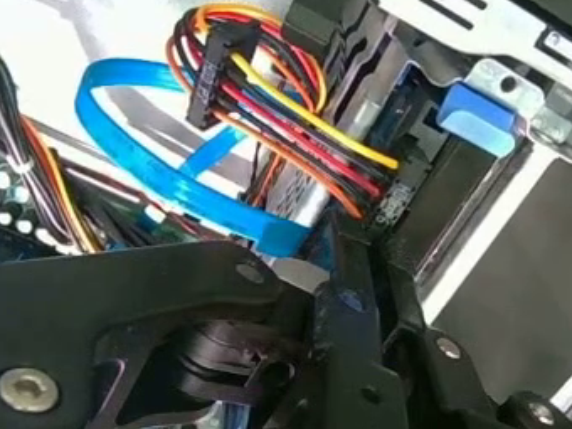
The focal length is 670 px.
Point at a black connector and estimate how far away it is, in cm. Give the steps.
Pixel: (227, 39)
Edges: (209, 126), (237, 24)
Span in the image = √((237 - 209)² + (126 - 24)²) = 106 px
Physical span ≈ 2.4 cm
Distance = focal length × physical span / span in the image = 670 × 2.4 / 106 = 15.2 cm
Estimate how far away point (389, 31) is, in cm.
17.2
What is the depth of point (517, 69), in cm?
13.6
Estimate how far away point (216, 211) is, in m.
0.154
